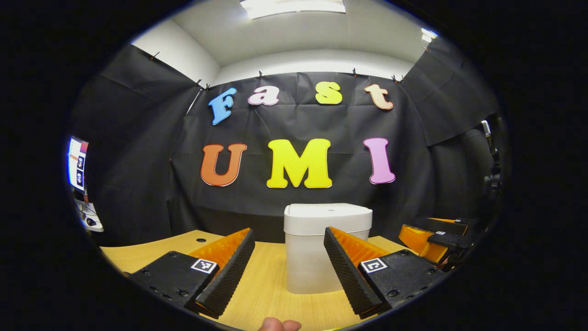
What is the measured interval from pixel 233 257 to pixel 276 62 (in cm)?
186.5

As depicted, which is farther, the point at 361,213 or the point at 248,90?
the point at 248,90

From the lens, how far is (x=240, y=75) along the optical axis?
1289 millimetres

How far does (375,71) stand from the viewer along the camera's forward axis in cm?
82.6

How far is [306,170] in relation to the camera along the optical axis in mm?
733

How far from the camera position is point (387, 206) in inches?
25.84

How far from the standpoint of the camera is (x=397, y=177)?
2.194 feet

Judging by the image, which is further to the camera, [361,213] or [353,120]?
[353,120]

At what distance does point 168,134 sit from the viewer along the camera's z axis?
2.211 feet

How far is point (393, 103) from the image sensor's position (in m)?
0.733

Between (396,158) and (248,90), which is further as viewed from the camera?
(248,90)

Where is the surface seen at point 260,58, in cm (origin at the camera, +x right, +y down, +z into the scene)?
(-40.2, -159.8, 134.4)

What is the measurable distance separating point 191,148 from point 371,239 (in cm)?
122.0

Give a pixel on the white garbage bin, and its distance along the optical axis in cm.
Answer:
(316, 258), 24.9 cm

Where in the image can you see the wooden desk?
[271,294]

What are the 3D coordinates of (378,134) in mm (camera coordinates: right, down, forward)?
(493, -216, 719)

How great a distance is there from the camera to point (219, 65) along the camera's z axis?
1372mm

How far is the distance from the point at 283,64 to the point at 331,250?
5.834 ft

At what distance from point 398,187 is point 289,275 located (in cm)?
74.4
